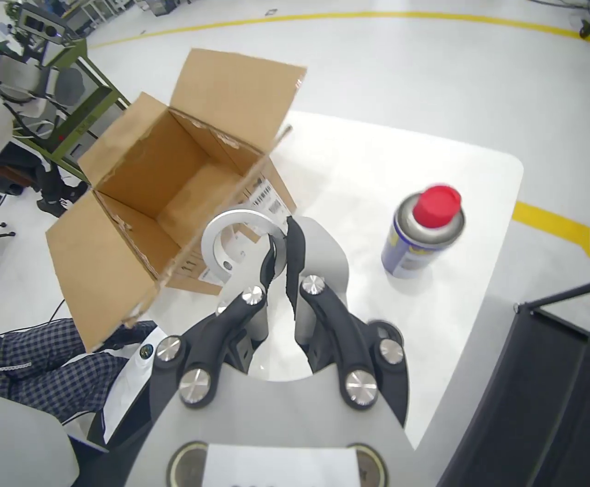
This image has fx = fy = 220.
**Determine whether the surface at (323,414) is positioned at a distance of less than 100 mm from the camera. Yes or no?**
yes

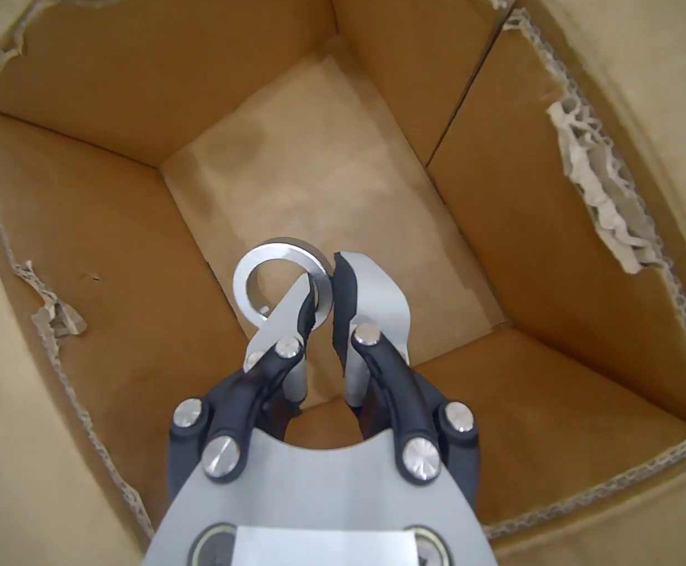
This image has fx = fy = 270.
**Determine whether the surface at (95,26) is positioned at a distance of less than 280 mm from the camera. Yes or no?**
yes

